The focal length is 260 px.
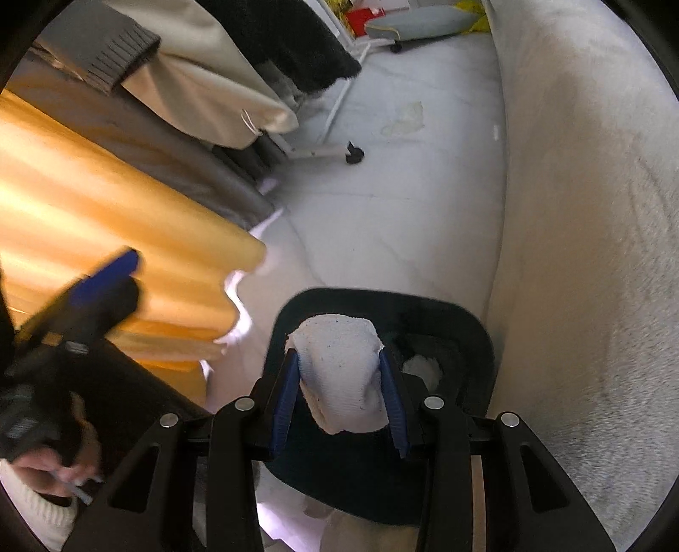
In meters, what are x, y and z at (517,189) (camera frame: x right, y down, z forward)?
(0.213, -0.116, 0.241)

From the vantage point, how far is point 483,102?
50.7 centimetres

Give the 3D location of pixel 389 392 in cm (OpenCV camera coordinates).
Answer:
(1.9, 4.1, 9.3)

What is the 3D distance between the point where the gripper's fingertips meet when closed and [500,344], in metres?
0.141

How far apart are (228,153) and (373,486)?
76.9 cm

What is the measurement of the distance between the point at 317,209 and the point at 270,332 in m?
0.337

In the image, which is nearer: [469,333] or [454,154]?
[469,333]

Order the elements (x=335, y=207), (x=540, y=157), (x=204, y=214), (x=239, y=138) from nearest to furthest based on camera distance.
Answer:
(x=540, y=157) → (x=239, y=138) → (x=204, y=214) → (x=335, y=207)

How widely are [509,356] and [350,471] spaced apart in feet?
0.737

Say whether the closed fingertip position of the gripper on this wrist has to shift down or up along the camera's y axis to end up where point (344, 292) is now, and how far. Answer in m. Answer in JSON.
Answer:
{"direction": "up", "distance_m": 0.031}

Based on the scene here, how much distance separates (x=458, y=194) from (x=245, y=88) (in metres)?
0.457

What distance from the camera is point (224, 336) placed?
67.1cm

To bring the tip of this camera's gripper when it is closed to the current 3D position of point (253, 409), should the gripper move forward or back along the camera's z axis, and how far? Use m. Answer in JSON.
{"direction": "back", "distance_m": 0.057}

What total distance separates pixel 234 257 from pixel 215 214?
0.124 meters

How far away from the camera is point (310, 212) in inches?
25.98

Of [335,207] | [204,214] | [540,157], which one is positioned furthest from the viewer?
[335,207]

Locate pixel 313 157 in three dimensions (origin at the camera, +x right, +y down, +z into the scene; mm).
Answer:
(-75, -384, 712)

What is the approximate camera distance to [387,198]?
0.570m

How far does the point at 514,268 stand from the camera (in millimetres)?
194

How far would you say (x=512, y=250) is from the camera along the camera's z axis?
0.738 feet

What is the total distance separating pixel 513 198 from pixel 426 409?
31.9 centimetres

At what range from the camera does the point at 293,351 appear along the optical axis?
0.403 ft

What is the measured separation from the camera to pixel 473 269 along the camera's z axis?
1.469ft

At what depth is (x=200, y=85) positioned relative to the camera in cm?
25.8

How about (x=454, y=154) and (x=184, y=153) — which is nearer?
(x=184, y=153)

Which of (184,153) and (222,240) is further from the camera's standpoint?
(222,240)

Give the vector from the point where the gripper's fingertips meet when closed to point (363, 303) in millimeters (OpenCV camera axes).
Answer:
(22, -20, 113)
